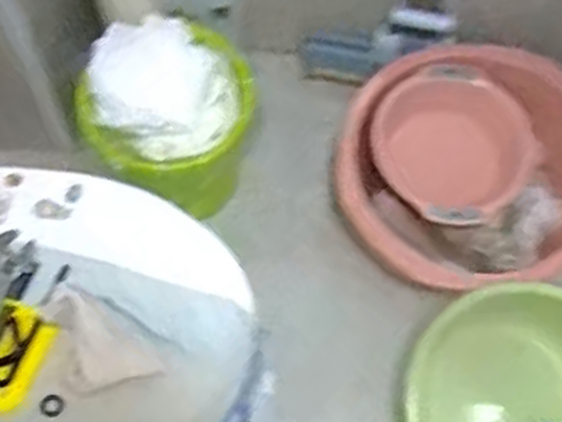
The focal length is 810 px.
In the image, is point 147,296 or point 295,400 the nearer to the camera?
point 147,296

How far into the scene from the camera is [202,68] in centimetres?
127.8

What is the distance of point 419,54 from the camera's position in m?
1.343

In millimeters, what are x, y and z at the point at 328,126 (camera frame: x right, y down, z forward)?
(82, -144, 1390)

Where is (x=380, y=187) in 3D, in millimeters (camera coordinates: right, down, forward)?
(162, -38, 1312)

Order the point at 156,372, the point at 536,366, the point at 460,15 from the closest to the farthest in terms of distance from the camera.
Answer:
the point at 156,372 → the point at 536,366 → the point at 460,15

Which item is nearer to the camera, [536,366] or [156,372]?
[156,372]

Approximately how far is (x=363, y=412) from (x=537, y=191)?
462mm

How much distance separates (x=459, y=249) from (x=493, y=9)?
1.302ft

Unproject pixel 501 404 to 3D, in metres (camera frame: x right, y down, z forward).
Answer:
(0.333, 0.292, 1.215)

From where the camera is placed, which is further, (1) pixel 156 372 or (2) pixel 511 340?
(2) pixel 511 340

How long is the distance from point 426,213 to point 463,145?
0.440 feet

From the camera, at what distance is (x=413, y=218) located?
1323 millimetres

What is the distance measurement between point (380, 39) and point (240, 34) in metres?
0.242

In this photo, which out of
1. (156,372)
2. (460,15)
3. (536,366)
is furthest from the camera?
(460,15)

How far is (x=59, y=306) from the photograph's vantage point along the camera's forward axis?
2.762 feet

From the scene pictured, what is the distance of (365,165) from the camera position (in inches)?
51.26

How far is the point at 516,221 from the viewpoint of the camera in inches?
50.46

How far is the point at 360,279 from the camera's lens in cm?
129.0

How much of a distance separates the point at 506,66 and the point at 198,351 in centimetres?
76.7

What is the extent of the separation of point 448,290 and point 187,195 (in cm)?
42.8

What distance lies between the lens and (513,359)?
1.208 metres

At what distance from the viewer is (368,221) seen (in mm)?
1314
